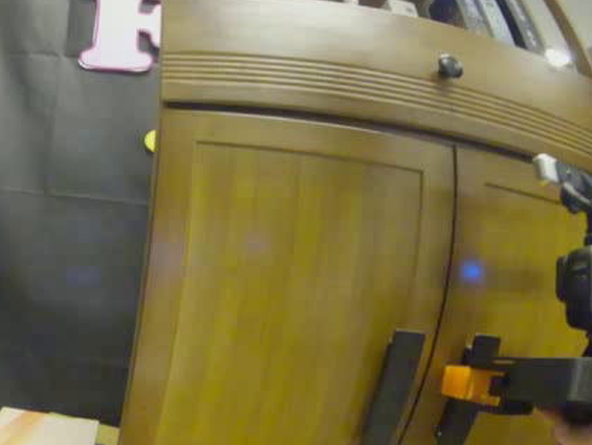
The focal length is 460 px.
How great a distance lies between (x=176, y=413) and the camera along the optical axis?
405 mm

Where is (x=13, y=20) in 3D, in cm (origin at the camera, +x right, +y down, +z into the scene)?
(-62.1, -62.1, 89.4)

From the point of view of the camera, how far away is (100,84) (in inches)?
37.39

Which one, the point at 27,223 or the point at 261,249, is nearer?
the point at 261,249

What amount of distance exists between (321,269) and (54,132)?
0.768 metres

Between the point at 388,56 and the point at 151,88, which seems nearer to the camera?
the point at 388,56

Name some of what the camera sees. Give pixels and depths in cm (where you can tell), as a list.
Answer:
- small knob (449, 66)
- brown wooden double-door cabinet (283, 320): 42.0 cm

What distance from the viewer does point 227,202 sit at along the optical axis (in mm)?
417

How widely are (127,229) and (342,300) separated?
2.083 ft

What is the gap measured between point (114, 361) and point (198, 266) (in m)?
0.615

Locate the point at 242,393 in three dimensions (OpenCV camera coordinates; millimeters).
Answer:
(-42, 184, 414)

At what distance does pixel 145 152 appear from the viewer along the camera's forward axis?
955 millimetres

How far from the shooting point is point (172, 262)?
406mm

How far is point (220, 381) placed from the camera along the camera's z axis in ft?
1.348

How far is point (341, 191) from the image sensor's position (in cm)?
43.4

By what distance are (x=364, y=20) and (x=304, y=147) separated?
0.619 ft

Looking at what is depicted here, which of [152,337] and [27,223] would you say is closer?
[152,337]

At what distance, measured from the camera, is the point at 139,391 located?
39.9 cm
